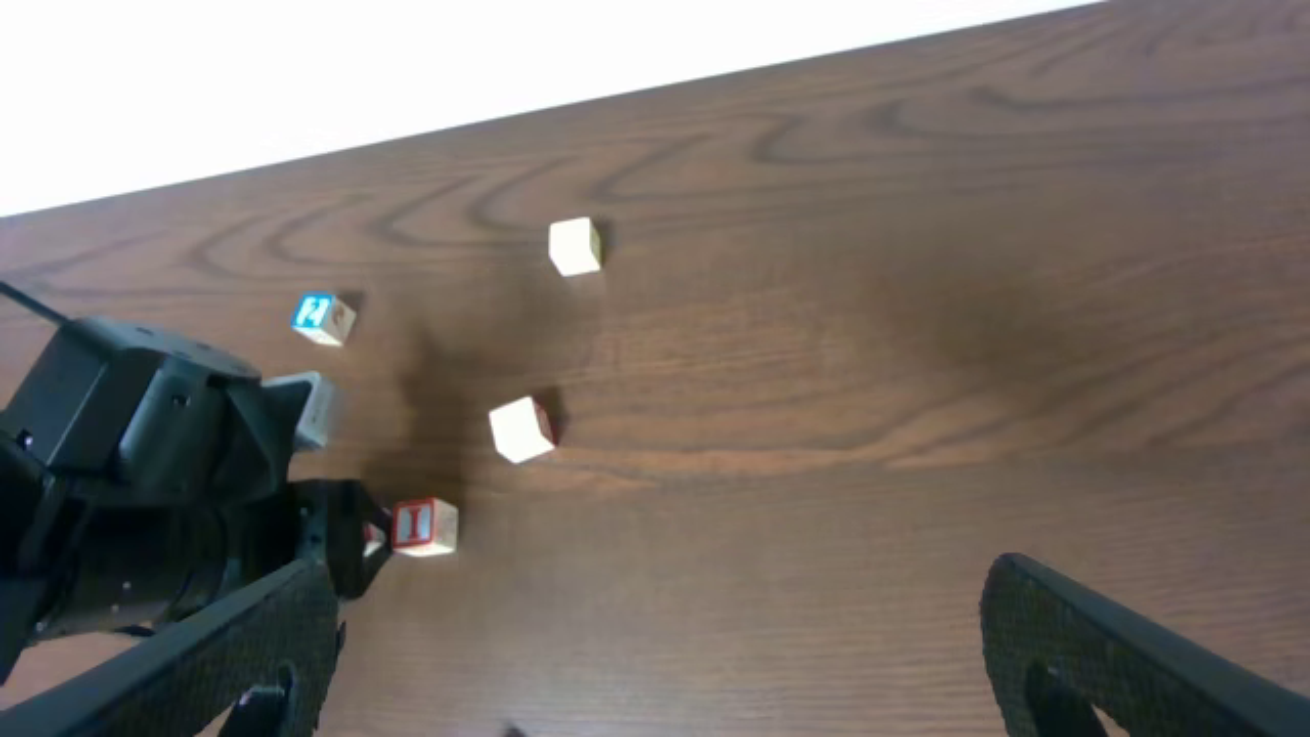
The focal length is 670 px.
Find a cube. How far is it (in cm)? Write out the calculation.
Location: (324, 316)
Edge pixels: (313, 339), (335, 295)
Apparent span = sqrt((335 - 313)^2 + (339 - 295)^2) = 49 px
True span ≈ 3.8 cm
Depth = focal length * true span / apparent span = 670 * 3.8 / 49 = 52.0 cm
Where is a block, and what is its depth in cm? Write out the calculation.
Location: (520, 422)
Edge pixels: (510, 403), (532, 458)
Apparent span = sqrt((532 - 510)^2 + (458 - 403)^2) = 59 px
True span ≈ 4.0 cm
Depth = focal length * true span / apparent span = 670 * 4.0 / 59 = 45.4 cm
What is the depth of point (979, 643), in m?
0.35
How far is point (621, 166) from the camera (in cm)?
54.5
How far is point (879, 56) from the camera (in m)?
0.53
